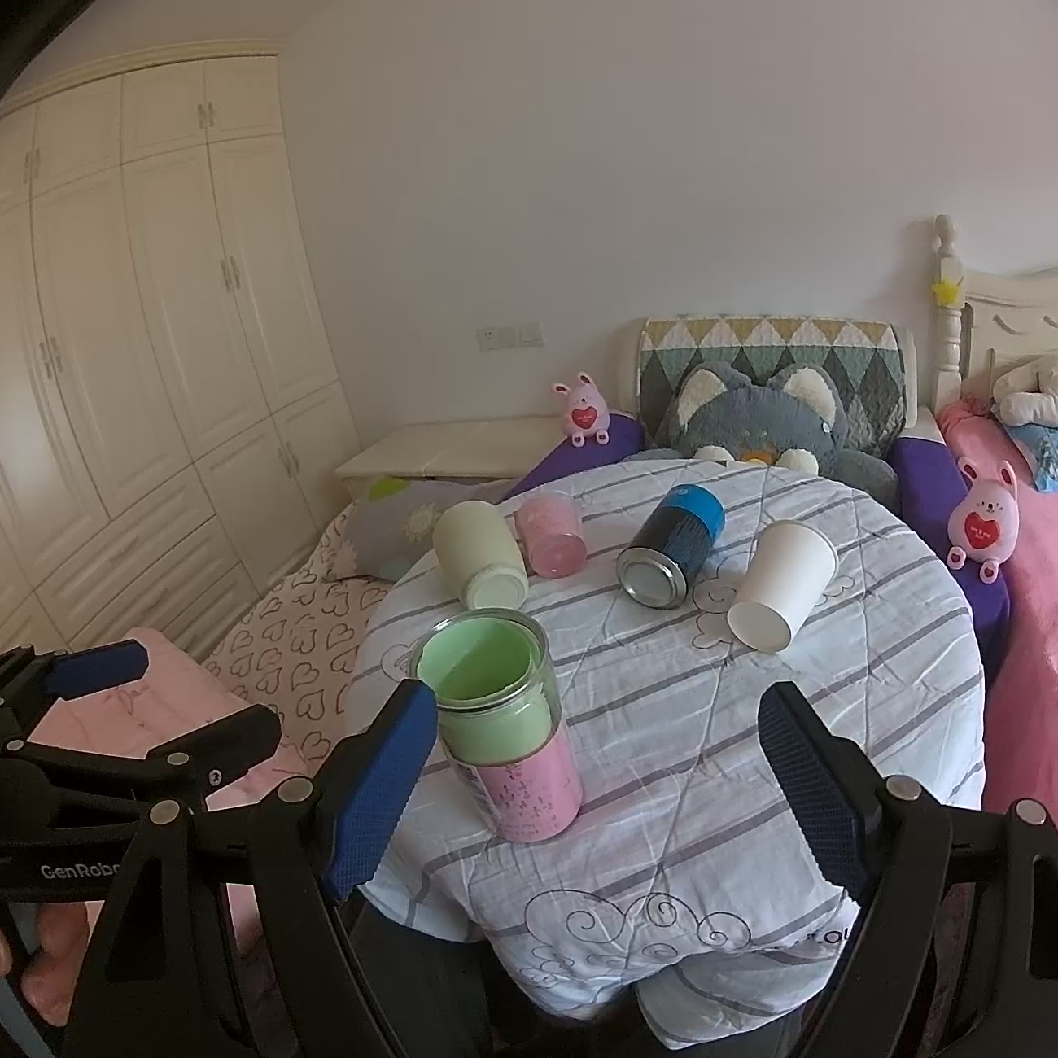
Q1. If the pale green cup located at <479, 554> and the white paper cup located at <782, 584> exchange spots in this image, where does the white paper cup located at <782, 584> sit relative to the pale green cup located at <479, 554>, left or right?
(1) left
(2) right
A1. 1

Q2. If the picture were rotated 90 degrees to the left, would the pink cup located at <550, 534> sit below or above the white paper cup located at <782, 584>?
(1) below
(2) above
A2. 1

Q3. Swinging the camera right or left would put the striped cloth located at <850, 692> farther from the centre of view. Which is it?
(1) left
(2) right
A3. 1

